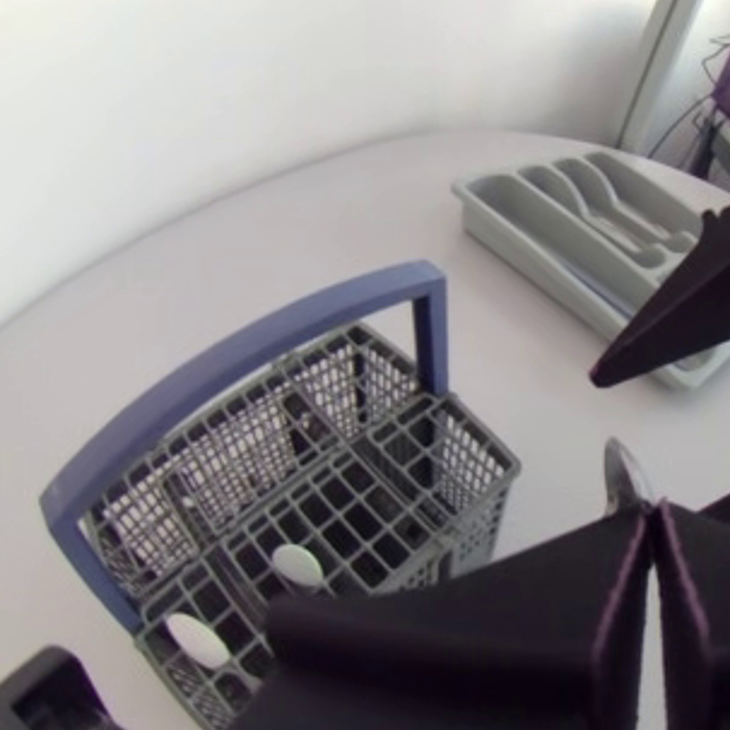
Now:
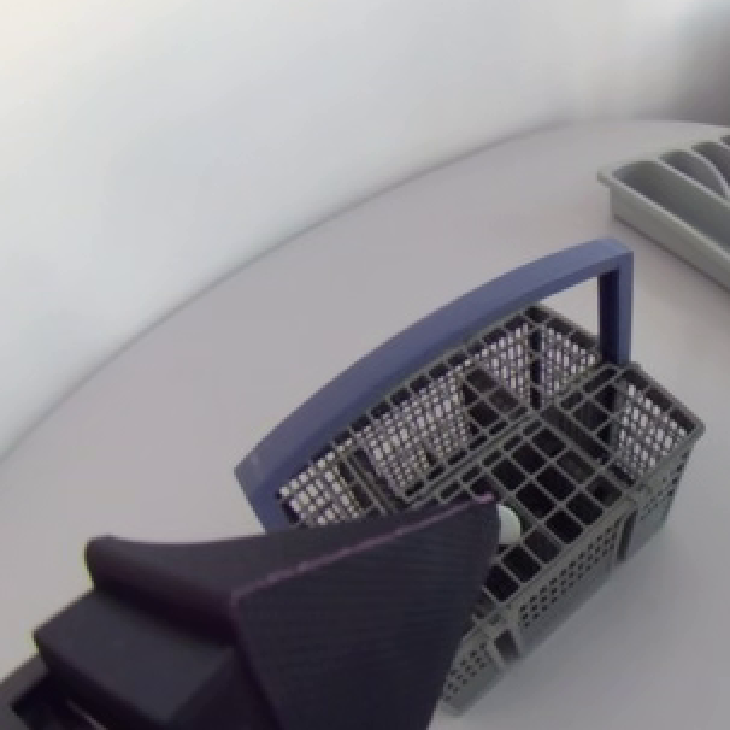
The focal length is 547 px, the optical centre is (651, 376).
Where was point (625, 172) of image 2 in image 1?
[479, 185]
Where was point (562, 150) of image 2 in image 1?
[424, 158]
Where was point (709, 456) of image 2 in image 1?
[541, 489]
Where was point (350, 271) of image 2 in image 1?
[198, 274]
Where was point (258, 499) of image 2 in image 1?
[59, 531]
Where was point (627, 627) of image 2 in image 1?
hidden
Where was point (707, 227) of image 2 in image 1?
[559, 247]
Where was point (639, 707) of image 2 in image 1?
out of view
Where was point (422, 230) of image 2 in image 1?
[273, 234]
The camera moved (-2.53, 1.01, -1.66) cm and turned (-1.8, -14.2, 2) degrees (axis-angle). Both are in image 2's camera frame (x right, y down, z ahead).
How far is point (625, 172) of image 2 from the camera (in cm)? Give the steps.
In image 1: (479, 185)
Lens distortion: too large to triangulate
Estimated depth ≈ 64.0 cm
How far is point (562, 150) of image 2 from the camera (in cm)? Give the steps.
In image 1: (424, 158)
Lens distortion: too large to triangulate
Estimated depth ≈ 77.0 cm
